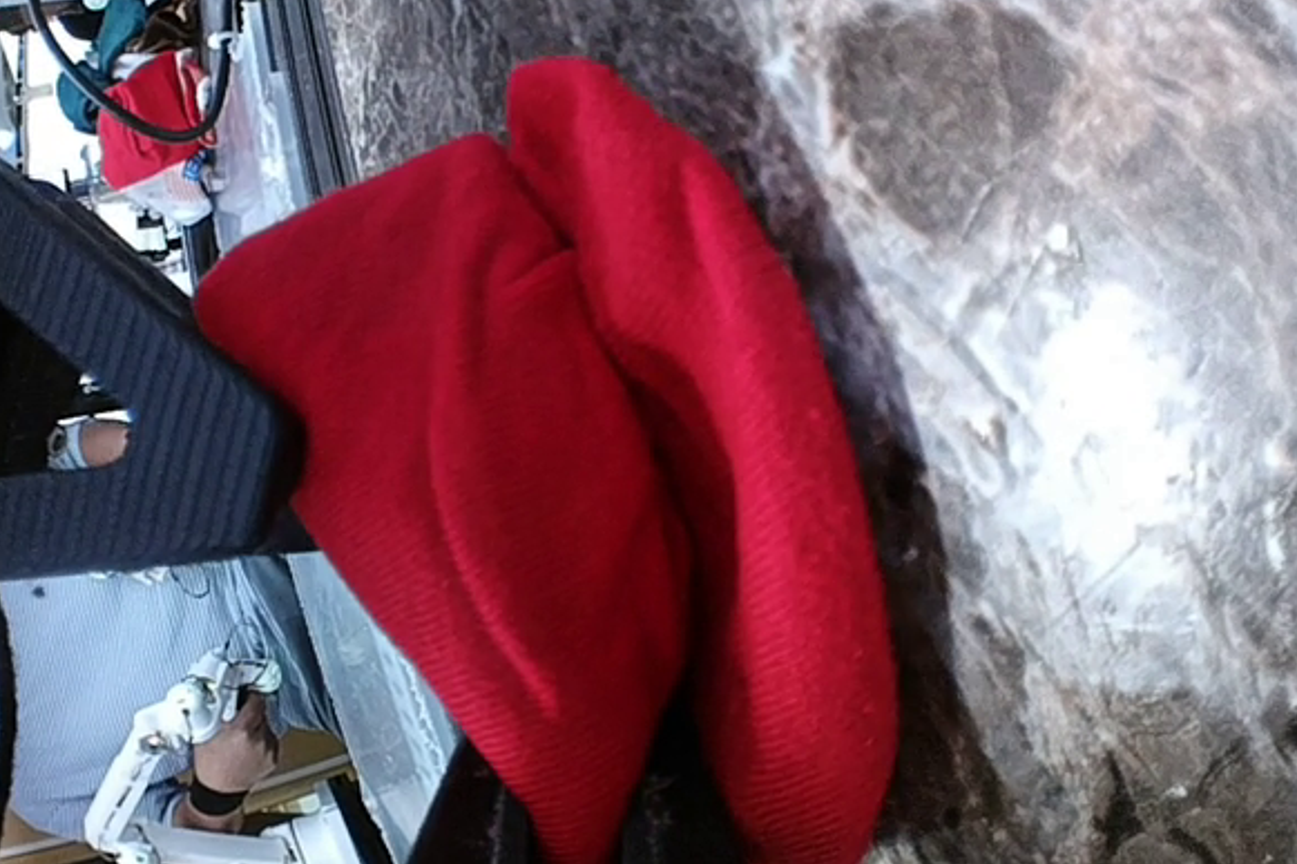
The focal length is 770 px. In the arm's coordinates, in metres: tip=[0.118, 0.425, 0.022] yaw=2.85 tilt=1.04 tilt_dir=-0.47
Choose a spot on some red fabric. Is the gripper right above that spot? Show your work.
Red fabric: pixel (539, 344)
Going straight down, the gripper lands at: (672, 678)
Gap right in the image ≈ -0.004 m
Gap up in the image ≈ 0.042 m
Image right, in the arm's axes = (cos(yaw), sin(yaw)) = (cos(2.85), sin(2.85)) = (-0.958, 0.287)
Image up, in the arm's axes = (-sin(yaw), cos(yaw)) = (-0.287, -0.958)
Move = gap right × image right + gap up × image up = -0.004 × (-0.958, 0.287) + 0.042 × (-0.287, -0.958) = (-0.008, -0.041) m
New position = tip + move = (0.118, 0.425) + (-0.008, -0.041) = (0.110, 0.384) m
Length of the move = √((-0.008)² + (-0.041)²) = 0.042 m
Lined up (within 0.02 m)? 0.042 ≥ 0.02, so no
